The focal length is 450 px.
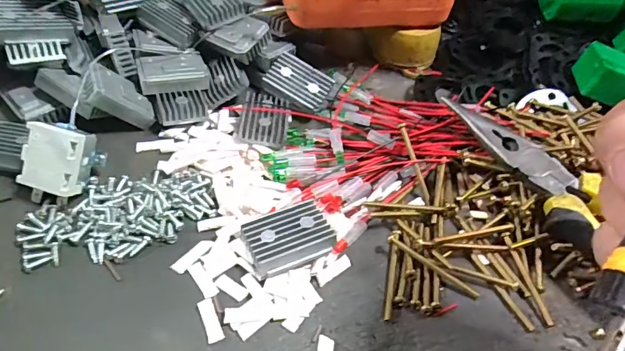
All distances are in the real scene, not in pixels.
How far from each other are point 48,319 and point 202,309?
0.247 ft

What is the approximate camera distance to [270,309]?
0.753 feet

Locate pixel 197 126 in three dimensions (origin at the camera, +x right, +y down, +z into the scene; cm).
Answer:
(-7.9, -3.4, 31.2)

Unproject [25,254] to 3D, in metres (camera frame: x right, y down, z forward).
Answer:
(-0.149, 0.041, 0.235)

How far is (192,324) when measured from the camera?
0.729 ft

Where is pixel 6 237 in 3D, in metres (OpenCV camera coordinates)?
(-0.167, 0.034, 0.248)

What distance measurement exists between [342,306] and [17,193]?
0.650ft

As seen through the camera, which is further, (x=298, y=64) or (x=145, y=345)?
(x=298, y=64)

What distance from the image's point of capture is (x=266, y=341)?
22.2 cm

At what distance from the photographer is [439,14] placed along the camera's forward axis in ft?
1.145

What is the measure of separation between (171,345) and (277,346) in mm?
51

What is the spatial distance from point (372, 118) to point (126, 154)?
169 millimetres

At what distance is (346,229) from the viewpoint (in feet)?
0.872

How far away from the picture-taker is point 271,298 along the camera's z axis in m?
0.233

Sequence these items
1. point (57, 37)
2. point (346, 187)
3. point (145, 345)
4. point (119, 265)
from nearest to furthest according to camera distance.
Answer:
point (145, 345), point (119, 265), point (346, 187), point (57, 37)

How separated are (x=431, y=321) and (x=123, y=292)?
0.161 metres

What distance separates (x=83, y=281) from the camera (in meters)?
0.235

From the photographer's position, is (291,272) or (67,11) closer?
(291,272)

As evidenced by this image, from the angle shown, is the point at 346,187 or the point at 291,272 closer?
the point at 291,272

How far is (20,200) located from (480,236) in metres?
0.270

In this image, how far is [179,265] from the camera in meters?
0.243

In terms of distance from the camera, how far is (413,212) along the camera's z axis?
276 mm

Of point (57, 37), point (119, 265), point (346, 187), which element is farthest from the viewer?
point (57, 37)
